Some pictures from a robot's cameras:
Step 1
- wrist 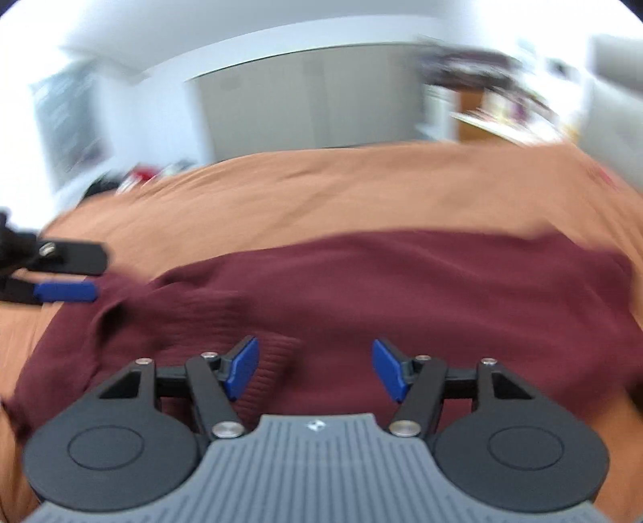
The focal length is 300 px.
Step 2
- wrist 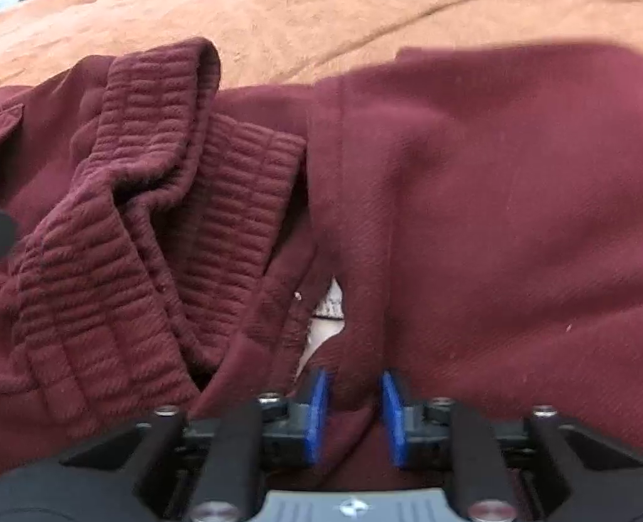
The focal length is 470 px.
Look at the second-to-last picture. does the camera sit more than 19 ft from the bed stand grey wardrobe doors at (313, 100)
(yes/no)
no

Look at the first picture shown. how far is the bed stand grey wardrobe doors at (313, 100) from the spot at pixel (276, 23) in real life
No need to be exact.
3 ft

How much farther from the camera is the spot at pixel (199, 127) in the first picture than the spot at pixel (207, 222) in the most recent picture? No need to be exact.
9 ft

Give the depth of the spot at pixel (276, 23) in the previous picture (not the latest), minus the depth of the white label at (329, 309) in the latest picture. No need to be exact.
7 ft

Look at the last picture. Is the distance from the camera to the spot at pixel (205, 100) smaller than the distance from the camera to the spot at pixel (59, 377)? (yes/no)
no

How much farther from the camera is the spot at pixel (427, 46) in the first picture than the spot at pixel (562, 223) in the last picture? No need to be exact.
6 ft

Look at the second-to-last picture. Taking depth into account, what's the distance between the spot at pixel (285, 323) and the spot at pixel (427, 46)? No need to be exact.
9 ft

